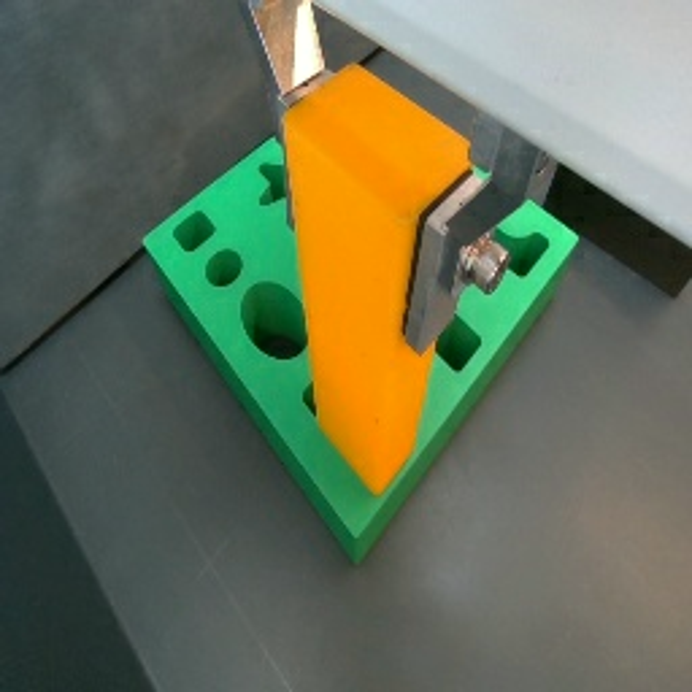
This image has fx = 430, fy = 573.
[INFO] distance from the green board at x=217, y=331 to point x=309, y=217: 15 cm
[INFO] depth at the green board at x=217, y=331: 28 cm
[INFO] point x=558, y=460 distance to camera: 28 cm
